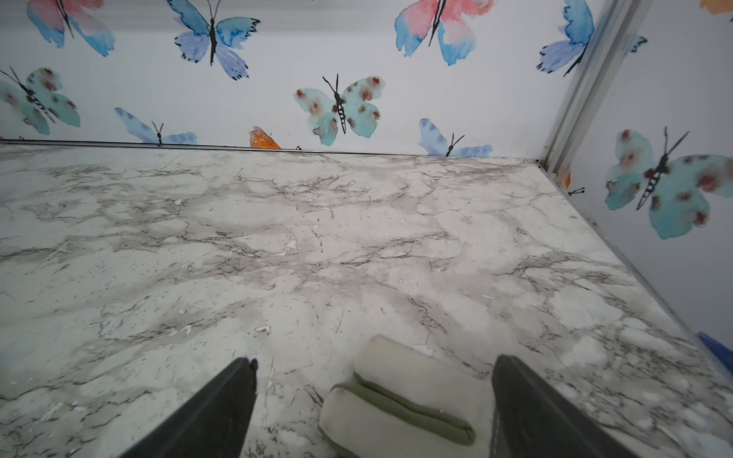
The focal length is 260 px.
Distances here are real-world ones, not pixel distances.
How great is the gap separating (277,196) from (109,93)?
0.382 metres

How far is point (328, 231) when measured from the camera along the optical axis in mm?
290

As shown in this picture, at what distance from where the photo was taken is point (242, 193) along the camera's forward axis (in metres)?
0.342

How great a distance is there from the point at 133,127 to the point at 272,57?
0.997ft

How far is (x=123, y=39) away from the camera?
0.390 meters

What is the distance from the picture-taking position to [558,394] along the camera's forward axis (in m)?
0.070

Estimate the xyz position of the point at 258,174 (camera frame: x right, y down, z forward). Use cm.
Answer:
(-16.3, -7.3, 38.0)

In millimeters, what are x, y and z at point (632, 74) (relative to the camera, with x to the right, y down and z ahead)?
(338, -182, 327)

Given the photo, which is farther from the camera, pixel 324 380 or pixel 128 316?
pixel 128 316

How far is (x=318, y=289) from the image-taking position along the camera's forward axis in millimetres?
231

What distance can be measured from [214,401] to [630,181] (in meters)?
0.467

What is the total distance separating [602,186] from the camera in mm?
365

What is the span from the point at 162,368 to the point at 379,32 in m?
0.433

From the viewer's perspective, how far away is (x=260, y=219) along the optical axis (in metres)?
0.302

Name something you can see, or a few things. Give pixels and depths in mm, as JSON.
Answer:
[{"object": "grey-and-cream glove", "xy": [412, 400], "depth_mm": 158}]

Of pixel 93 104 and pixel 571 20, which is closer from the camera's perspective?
pixel 571 20

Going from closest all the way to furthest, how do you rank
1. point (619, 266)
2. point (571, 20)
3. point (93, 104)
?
point (619, 266) → point (571, 20) → point (93, 104)

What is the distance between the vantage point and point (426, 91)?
410 millimetres
